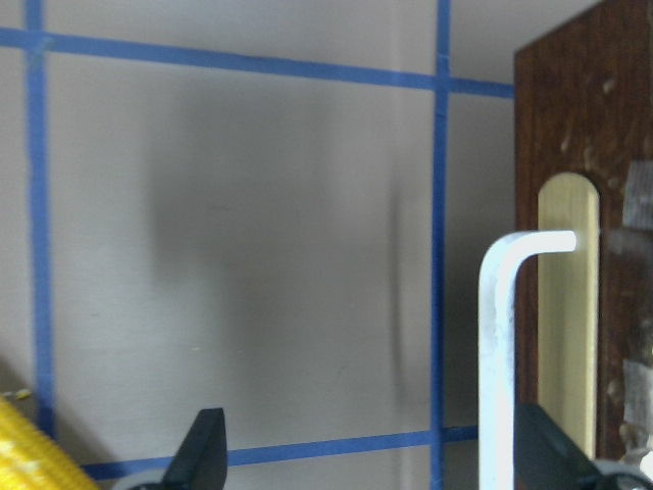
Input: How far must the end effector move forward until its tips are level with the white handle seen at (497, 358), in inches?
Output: 1.1in forward.
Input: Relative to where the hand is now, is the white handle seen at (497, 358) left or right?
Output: Right for the white handle seen at (497, 358).
